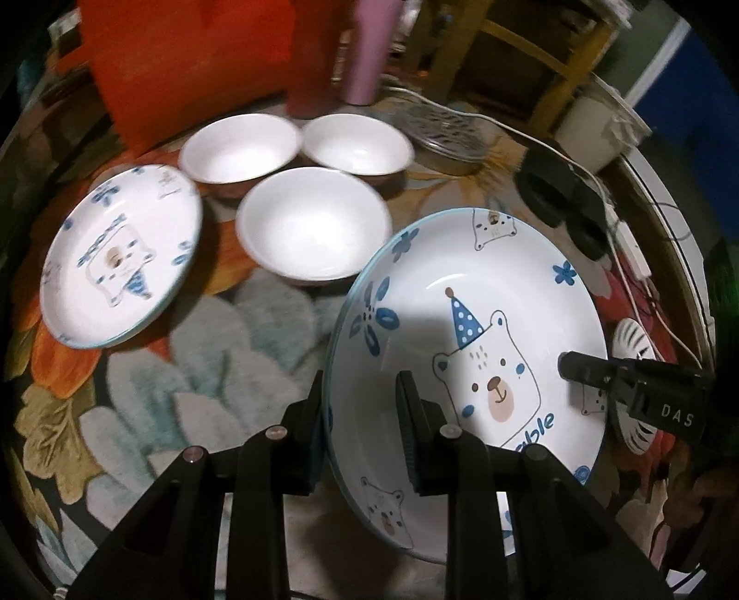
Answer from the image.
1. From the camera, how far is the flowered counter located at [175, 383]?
About 6.8 inches.
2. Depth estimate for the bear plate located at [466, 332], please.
About 5.9 inches.
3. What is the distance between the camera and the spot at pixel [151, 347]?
About 7.0 inches.
